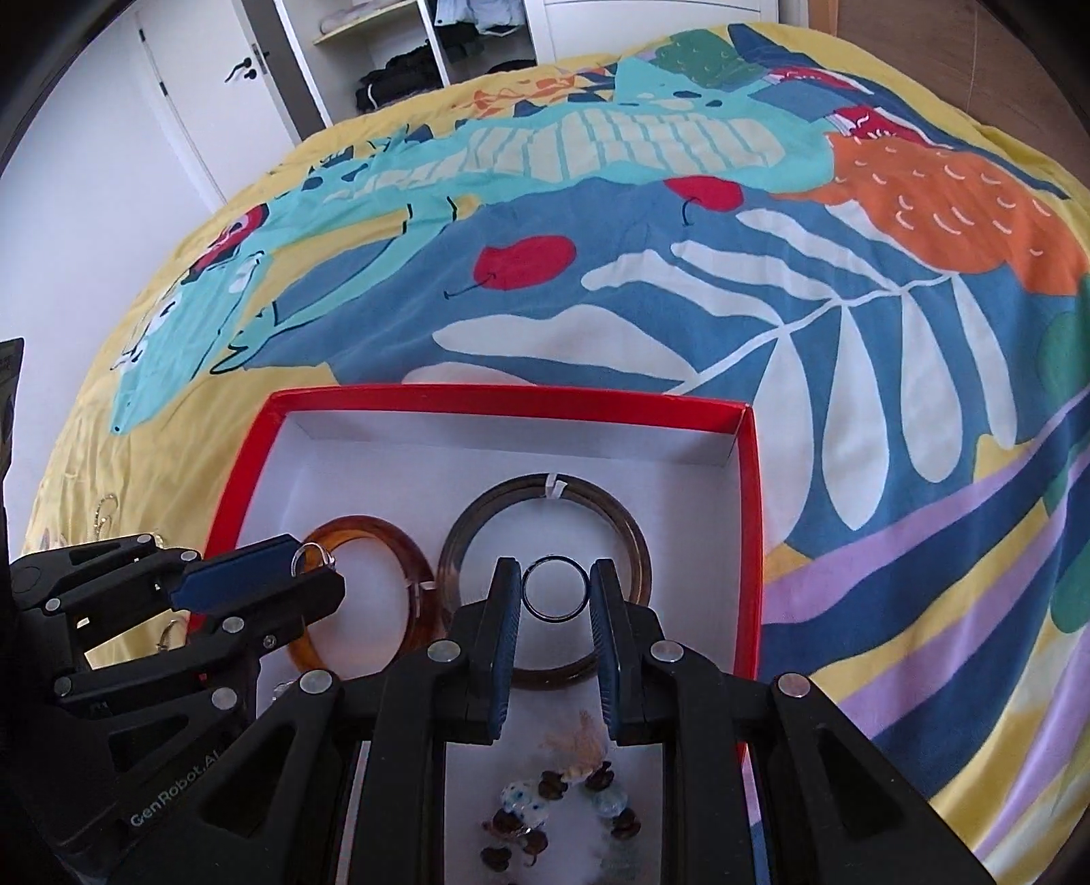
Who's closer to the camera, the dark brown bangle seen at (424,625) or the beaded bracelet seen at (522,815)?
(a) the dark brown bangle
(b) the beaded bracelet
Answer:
b
